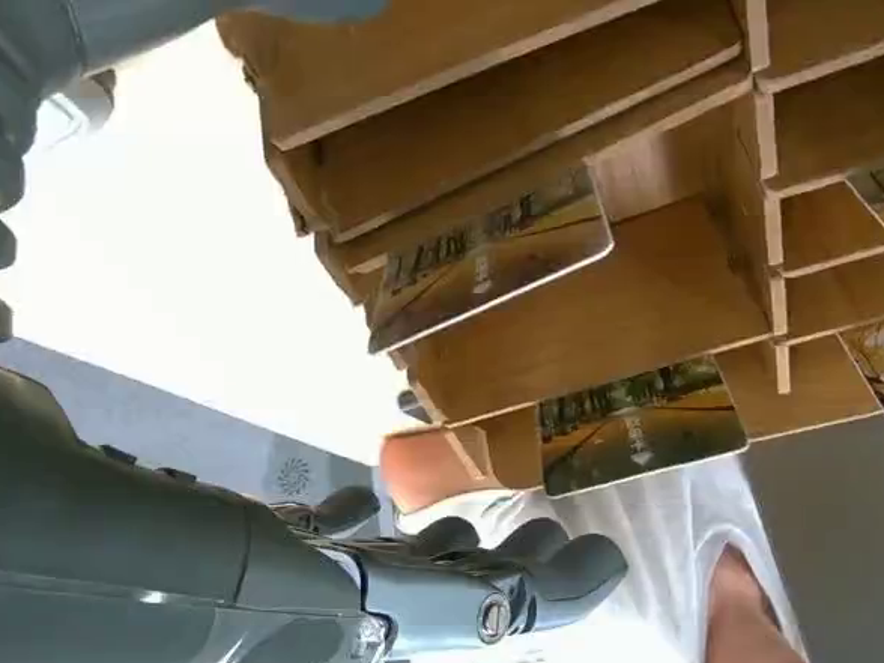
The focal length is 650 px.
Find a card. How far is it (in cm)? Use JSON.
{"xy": [653, 421], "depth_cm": 17.5}
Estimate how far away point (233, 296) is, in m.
0.352
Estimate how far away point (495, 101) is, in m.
0.149
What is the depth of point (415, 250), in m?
0.155
